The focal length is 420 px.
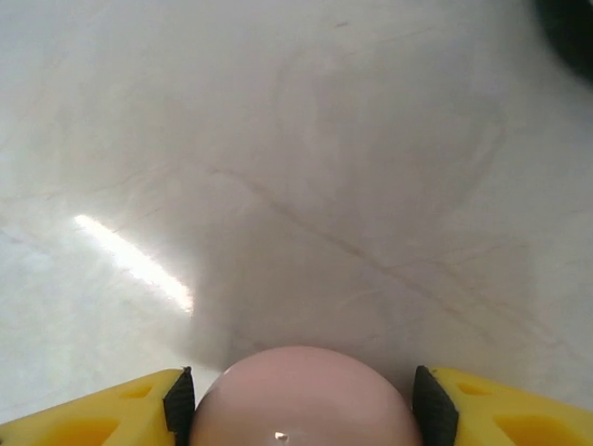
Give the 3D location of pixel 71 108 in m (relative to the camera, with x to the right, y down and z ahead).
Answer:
(-0.048, -0.025, 0.091)

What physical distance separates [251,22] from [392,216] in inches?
1.80

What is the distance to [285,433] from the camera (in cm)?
7.5

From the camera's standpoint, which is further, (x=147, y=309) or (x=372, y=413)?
(x=147, y=309)

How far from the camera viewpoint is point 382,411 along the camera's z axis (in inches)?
3.04

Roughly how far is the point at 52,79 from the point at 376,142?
7.0 centimetres

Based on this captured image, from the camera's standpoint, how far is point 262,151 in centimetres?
8.6

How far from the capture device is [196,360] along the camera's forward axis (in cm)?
10.2

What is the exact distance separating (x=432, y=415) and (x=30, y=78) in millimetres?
108

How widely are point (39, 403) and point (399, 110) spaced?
0.121 metres

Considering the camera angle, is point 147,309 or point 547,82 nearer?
point 547,82

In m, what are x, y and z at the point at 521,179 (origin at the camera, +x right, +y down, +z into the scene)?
(0.041, -0.008, 0.078)

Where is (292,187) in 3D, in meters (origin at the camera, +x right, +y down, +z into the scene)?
(-0.001, -0.007, 0.086)

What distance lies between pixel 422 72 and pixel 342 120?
16 millimetres

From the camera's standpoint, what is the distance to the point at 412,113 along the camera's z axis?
7.8cm

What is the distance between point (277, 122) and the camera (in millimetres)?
84

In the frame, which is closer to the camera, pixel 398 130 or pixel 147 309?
pixel 398 130

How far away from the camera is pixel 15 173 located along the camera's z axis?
0.322 feet

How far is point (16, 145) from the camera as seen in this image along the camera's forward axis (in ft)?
0.315

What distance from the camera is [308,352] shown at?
3.38 inches
